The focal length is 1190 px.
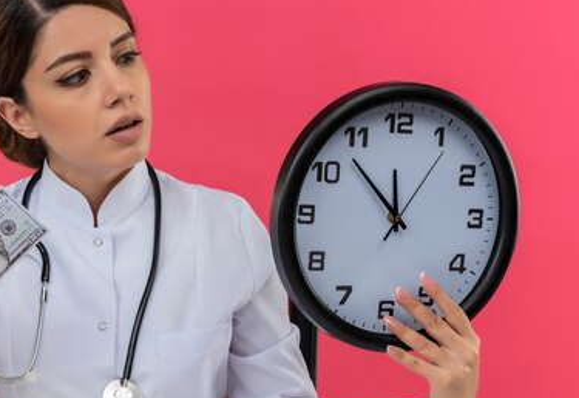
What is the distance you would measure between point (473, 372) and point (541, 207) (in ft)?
6.77

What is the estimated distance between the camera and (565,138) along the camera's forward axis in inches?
145

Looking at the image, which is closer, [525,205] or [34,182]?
[34,182]

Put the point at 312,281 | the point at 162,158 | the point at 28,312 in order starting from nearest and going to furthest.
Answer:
the point at 312,281 → the point at 28,312 → the point at 162,158

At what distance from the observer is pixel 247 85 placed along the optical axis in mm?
3492

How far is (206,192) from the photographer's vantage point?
85.5 inches

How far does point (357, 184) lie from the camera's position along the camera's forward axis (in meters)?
1.63

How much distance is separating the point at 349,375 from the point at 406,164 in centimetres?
203

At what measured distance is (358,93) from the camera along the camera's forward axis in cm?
161

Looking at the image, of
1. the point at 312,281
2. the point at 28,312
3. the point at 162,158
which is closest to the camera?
the point at 312,281

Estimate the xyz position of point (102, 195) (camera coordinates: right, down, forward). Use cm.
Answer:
(-33, -1, 211)

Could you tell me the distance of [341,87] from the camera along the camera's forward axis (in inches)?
140

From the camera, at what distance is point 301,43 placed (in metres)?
3.53

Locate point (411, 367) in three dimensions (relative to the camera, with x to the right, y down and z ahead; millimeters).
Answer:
(167, 232, 1638)

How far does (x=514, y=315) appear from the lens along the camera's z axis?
367 cm

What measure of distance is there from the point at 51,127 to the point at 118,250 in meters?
0.24

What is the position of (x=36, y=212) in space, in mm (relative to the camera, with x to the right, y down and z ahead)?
(-449, 23, 2101)

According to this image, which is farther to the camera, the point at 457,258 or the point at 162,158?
the point at 162,158

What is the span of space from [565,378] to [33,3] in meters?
2.32

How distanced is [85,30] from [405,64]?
1.70m

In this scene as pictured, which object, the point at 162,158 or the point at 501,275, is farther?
the point at 162,158

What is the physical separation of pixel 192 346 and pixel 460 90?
179cm

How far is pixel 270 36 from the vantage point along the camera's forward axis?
351 centimetres
